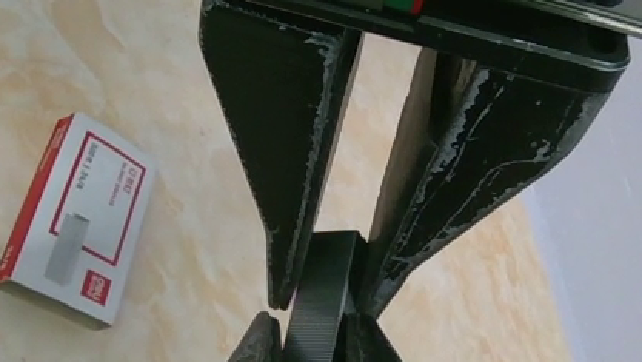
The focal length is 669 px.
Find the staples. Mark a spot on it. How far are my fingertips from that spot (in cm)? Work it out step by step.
Where the fingertips would meet: at (322, 328), depth: about 14.9 cm
Staples: at (322, 309), depth: about 14.5 cm
Ahead = object depth - fingertip depth = 14.5 - 14.9 = -0.4 cm
Right of the fingertips: about 0.0 cm
Down from the fingertips: about -0.5 cm
Straight-line distance = sqrt(ahead^2 + right^2 + down^2) = sqrt((-0.4)^2 + 0.0^2 + (-0.5)^2) = 0.6 cm
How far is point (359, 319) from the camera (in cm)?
13.7
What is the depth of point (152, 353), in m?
0.25
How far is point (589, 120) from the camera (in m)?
0.10
